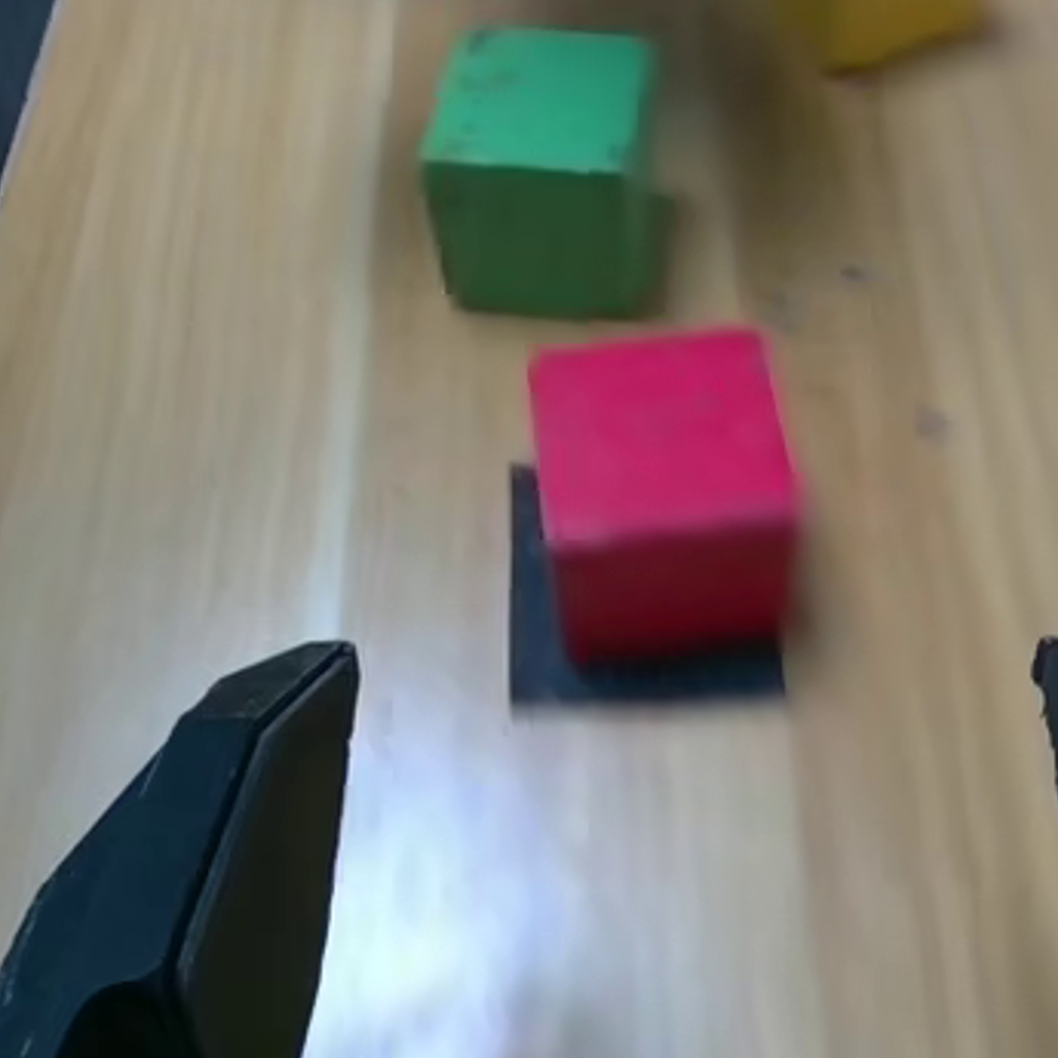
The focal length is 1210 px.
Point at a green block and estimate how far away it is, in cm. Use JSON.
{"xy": [544, 207], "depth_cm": 23.8}
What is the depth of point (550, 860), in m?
0.200
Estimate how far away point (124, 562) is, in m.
0.232
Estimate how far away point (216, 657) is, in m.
0.221
